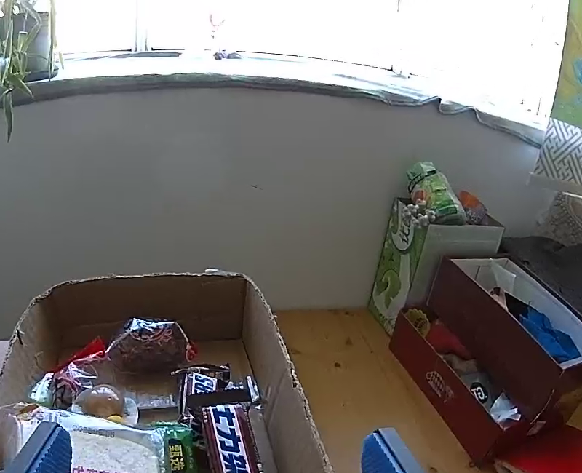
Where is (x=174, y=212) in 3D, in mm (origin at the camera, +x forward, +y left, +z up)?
(724, 190, 43)

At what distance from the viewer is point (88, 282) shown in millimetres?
318

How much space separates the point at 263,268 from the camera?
82.2 centimetres

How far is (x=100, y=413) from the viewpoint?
22.6 centimetres

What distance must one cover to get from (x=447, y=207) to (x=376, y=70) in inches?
37.37

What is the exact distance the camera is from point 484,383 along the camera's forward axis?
2.113 feet

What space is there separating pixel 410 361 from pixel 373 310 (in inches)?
6.91

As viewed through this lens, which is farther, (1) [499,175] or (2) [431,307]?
(1) [499,175]

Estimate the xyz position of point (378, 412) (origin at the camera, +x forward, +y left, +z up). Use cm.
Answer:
(65.8, -14.5, -26.9)

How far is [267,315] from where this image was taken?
0.992 feet

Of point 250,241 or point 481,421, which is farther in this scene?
point 250,241

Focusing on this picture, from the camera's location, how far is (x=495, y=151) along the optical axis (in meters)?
0.846

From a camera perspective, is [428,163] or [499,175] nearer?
[428,163]

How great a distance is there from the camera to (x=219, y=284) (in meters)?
0.346

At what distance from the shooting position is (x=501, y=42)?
1.586 meters

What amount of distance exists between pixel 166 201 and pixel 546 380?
63.9 centimetres

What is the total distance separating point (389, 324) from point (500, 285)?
23.2 cm
